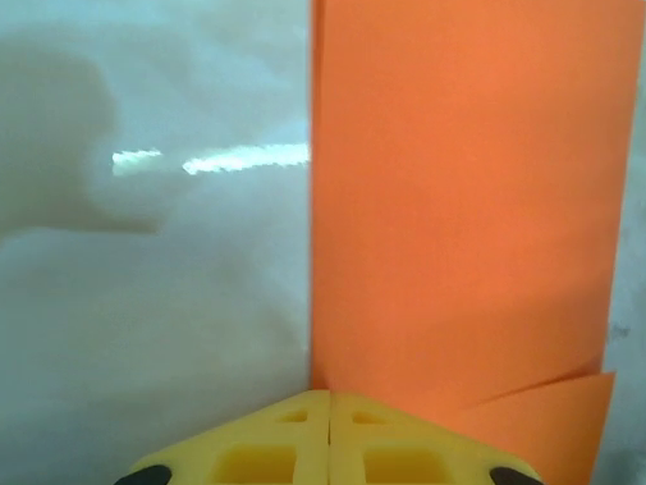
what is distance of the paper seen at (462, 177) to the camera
0.106 m
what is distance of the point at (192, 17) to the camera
0.072 m
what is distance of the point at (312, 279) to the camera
0.090 m
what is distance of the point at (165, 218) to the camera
0.075 m
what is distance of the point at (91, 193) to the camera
0.069 m
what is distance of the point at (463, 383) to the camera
0.116 m
